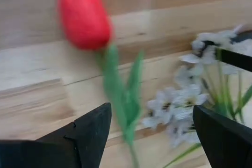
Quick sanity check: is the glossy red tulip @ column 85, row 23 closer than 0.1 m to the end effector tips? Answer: Yes.
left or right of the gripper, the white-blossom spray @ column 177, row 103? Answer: Right, as far as I can tell.
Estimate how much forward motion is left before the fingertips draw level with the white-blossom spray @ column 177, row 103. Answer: 36 mm or so.
